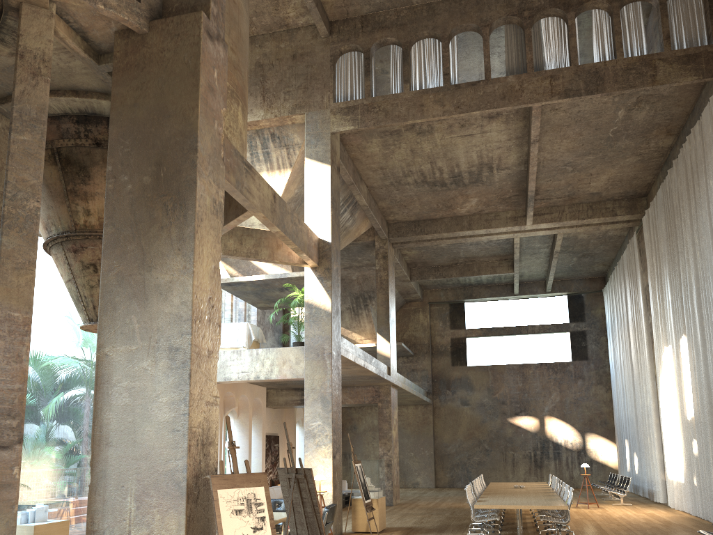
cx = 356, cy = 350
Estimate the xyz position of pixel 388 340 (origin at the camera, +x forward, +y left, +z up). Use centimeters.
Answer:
(2019, -107, 31)

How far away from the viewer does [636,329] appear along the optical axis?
2040 centimetres

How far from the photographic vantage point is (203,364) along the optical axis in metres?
6.26

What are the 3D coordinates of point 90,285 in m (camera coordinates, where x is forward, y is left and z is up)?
(9.09, 3.95, 0.95)

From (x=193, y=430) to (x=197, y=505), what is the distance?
736 millimetres

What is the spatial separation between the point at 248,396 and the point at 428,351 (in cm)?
1230

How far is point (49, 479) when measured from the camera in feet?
150

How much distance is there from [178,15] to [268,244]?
6290 millimetres

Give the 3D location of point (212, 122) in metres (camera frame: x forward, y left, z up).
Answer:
(6.72, 1.59, 2.50)

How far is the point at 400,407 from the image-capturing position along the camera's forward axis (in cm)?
2900

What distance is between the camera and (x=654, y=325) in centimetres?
1813

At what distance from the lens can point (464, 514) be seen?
16.6 m

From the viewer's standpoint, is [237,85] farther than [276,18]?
No

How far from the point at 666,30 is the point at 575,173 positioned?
16.9 feet

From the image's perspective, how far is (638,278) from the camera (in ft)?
65.1

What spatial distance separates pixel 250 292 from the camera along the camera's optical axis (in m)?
17.2

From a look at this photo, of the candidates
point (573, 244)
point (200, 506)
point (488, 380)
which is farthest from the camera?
point (488, 380)

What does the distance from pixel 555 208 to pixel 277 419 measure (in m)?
11.9

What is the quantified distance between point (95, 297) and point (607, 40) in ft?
37.4

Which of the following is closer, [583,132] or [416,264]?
[583,132]

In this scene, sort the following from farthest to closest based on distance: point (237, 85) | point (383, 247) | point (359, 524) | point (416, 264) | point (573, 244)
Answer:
point (416, 264), point (573, 244), point (383, 247), point (359, 524), point (237, 85)

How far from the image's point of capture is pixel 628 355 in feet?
72.9

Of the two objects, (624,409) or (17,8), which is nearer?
(17,8)
